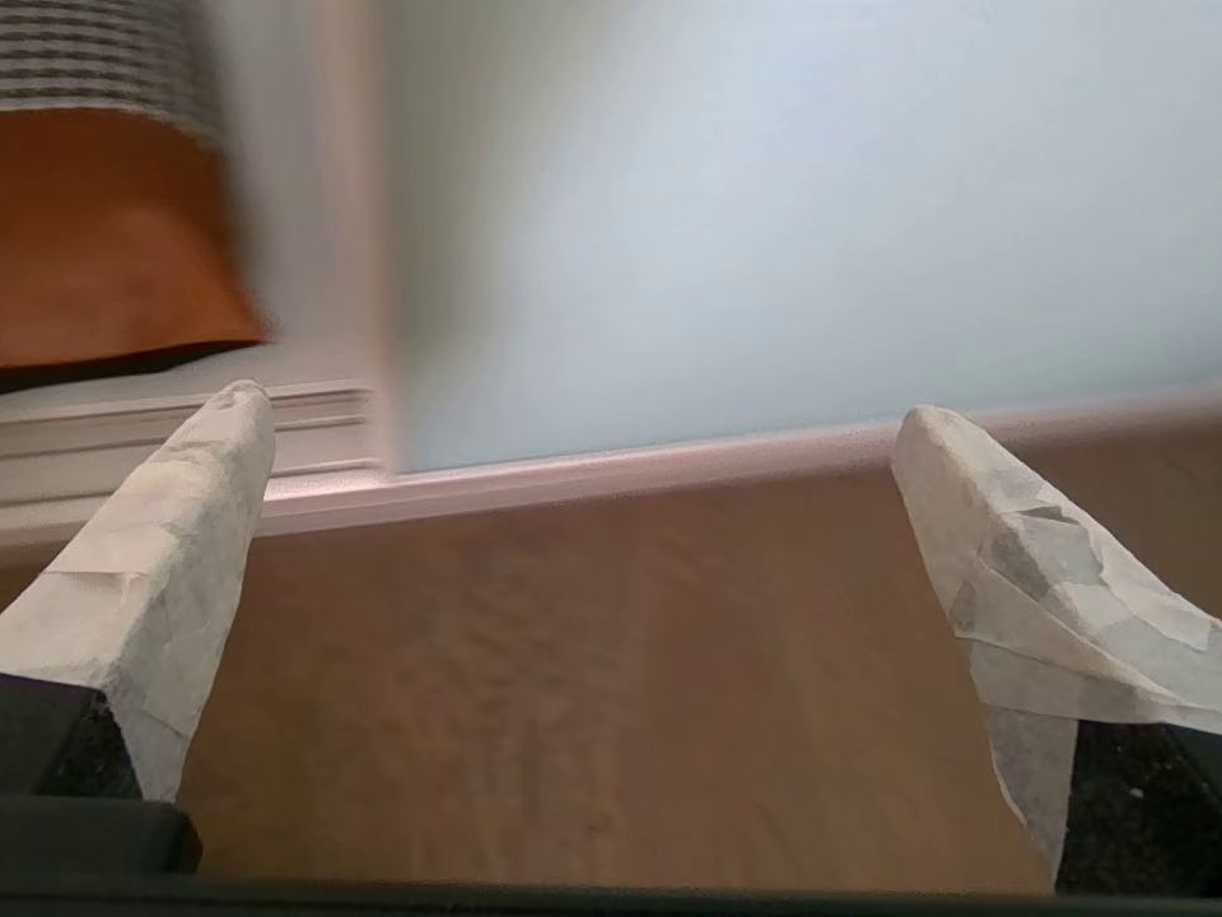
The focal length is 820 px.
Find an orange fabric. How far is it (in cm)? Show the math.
Pixel: (92, 189)
Edges: (95, 111), (122, 354)
Span in the image = sqrt((122 - 95)^2 + (354 - 111)^2) = 244 px
True span: about 18.3 cm
Distance from the camera = focal length * true span / span in the image = 820 * 18.3 / 244 = 61.5 cm
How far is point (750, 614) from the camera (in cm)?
76.2
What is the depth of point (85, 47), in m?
0.63
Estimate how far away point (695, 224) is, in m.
0.38
